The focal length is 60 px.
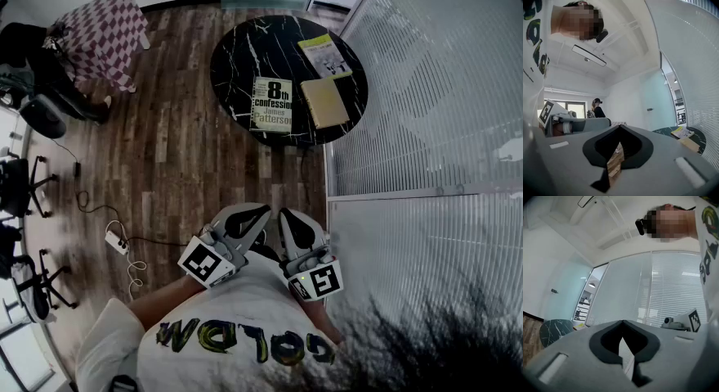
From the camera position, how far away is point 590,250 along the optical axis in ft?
6.136

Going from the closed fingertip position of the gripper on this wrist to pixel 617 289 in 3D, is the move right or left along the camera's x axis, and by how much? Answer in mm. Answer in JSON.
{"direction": "left", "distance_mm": 80}

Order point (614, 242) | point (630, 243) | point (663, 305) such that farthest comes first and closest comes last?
point (614, 242) → point (630, 243) → point (663, 305)

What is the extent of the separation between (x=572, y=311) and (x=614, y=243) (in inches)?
119.68

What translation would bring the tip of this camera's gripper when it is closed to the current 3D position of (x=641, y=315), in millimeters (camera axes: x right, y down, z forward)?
(245, 224, 587)

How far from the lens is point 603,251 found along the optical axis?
2265 millimetres

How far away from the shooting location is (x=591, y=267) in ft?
6.639

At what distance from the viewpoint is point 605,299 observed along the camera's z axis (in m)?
1.100

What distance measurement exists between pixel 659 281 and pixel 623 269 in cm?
72.9

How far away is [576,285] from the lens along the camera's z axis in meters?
1.642

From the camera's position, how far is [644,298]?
747mm

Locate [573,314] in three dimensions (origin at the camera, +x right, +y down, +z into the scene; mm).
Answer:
(-1620, 692, 1601)

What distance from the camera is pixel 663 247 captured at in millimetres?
831

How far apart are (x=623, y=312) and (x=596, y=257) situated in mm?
2536

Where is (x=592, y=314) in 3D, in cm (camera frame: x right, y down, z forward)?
(-61.2, 43.8, 113.8)

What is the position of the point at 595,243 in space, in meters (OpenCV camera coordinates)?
(-1.154, -2.179, 1.950)

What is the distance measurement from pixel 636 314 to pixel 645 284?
0.459m

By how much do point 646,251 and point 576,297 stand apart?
7.831 feet

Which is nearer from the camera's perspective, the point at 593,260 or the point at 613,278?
the point at 613,278

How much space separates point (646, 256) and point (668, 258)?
0.423 meters

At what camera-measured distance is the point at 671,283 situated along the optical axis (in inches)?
24.44

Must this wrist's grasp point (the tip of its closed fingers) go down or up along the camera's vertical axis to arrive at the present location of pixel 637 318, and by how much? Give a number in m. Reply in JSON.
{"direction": "down", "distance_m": 0.271}

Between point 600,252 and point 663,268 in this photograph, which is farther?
point 600,252

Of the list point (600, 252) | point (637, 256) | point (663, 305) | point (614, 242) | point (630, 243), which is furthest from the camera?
point (600, 252)

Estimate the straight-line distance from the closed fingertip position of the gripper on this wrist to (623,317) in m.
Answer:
0.751

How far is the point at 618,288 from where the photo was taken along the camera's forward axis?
41.05 inches

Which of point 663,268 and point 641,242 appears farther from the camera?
point 641,242
